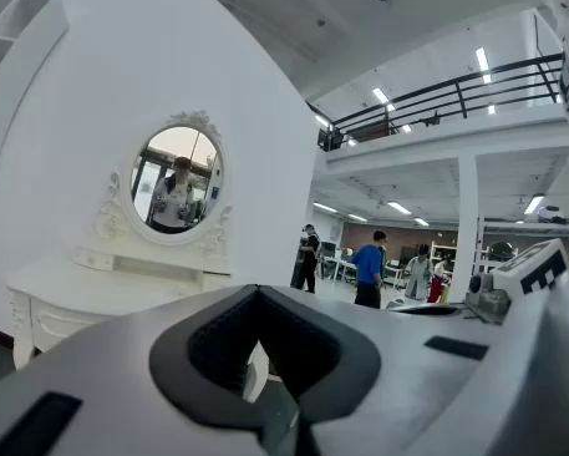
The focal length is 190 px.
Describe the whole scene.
This is a wide-angle view of a large indoor space with white walls, ceiling lights and an upper level with a dark railing. A white dressing table with an oval mirror stands on the left, and several people are in the work area on the right. The grey and black parts of a gripper fill the foreground.
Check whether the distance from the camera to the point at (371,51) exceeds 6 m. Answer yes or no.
No.
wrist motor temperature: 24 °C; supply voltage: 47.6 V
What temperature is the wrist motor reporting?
The wrist motor is reporting 24 °C.
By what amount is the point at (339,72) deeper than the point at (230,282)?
2.8 m.
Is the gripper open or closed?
It looks closed, with its tips together
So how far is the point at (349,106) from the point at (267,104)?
5.4 m.
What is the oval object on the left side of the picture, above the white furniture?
A mirror with an ornate frame
